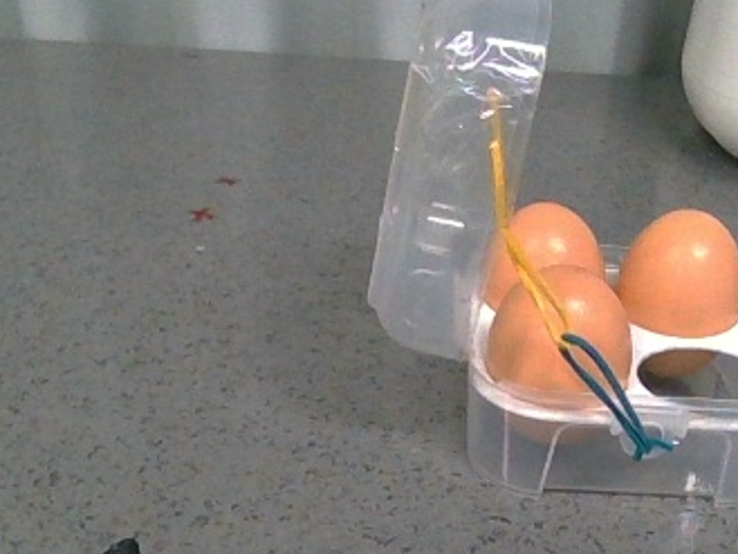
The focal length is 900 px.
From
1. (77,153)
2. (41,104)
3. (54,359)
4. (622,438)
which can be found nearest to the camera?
(622,438)

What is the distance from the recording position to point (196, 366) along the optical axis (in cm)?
32.1

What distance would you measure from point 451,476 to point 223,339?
113mm

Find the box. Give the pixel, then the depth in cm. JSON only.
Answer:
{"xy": [593, 456], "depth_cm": 25.1}

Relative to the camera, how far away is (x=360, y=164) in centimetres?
52.3

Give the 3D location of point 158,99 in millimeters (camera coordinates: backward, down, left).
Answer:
(-642, -119, 143)

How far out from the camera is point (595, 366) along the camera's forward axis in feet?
0.803

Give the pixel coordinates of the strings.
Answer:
(613, 398)

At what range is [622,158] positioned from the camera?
21.64 inches

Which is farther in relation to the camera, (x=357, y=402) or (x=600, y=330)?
(x=357, y=402)

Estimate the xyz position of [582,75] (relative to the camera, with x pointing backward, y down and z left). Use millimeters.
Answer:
(-744, -164, -175)

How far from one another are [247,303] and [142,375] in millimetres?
62

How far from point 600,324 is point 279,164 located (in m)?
0.303

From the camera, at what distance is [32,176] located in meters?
0.493

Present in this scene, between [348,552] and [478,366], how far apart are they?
6.5 cm

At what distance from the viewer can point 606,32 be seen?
73.8cm

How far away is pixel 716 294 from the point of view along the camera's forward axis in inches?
11.10

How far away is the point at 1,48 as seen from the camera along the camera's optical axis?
2.494 feet

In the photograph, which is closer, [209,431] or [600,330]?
[600,330]
